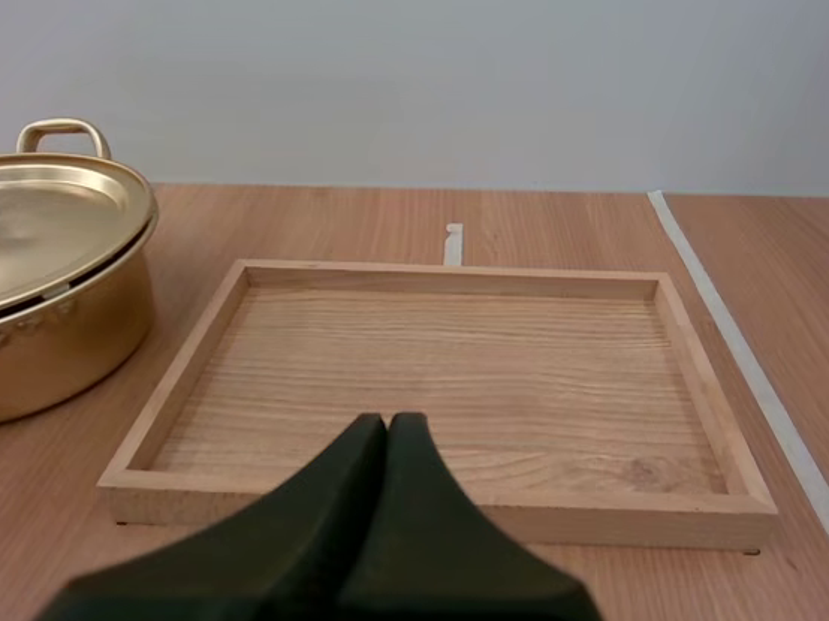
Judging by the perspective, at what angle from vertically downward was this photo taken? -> 52°.
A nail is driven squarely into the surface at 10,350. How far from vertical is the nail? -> 75°.
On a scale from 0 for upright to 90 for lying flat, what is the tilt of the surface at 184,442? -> 88°.
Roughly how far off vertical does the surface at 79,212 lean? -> 80°.
